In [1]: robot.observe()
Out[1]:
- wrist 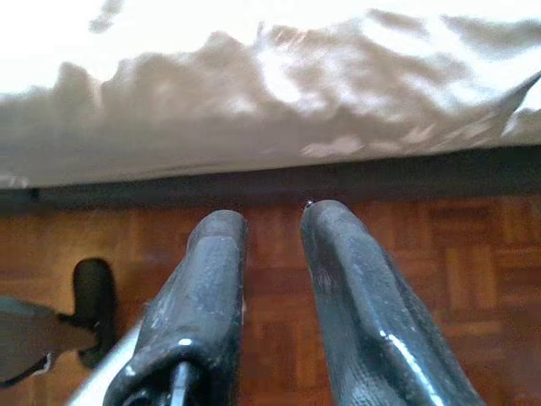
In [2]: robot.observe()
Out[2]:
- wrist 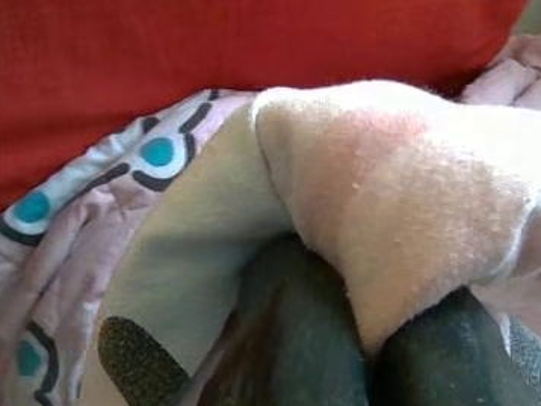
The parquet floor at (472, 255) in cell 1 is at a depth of 79.6 cm.
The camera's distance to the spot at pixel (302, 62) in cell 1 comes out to 31.9 cm.
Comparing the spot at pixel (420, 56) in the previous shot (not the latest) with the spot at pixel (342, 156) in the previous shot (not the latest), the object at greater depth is the spot at pixel (342, 156) in the previous shot (not the latest).
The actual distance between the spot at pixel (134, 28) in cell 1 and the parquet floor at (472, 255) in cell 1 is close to 83.6 cm.
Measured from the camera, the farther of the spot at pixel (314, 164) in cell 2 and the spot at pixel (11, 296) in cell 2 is the spot at pixel (11, 296) in cell 2.
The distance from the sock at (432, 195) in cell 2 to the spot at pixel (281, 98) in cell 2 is 2.7 cm.
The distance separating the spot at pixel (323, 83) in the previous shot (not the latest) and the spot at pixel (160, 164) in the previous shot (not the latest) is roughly 21.5 cm.
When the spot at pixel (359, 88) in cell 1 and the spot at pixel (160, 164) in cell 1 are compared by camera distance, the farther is the spot at pixel (160, 164) in cell 1.
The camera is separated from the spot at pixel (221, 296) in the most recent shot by 9.6 cm.
